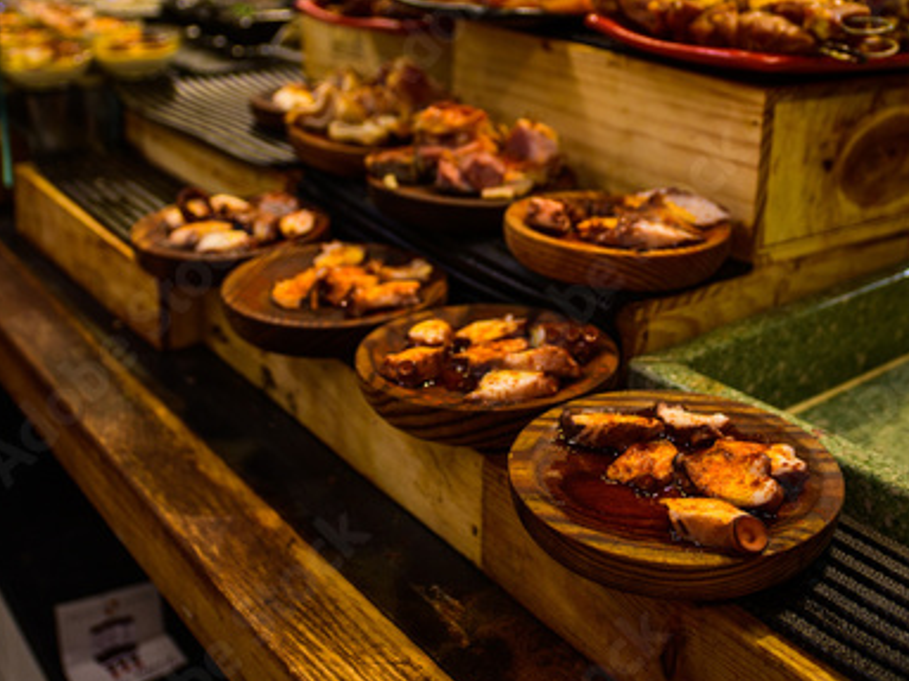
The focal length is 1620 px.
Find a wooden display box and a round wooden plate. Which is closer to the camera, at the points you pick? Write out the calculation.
Wooden display box: at (729, 136), depth ≈ 110.6 cm
Round wooden plate: at (644, 525), depth ≈ 86.4 cm
Depths: 86.4 < 110.6
Answer: round wooden plate
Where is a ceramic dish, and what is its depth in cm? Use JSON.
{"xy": [789, 62], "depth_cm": 106.7}
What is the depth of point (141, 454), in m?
1.155
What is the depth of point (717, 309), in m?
1.097
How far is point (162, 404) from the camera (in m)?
1.235
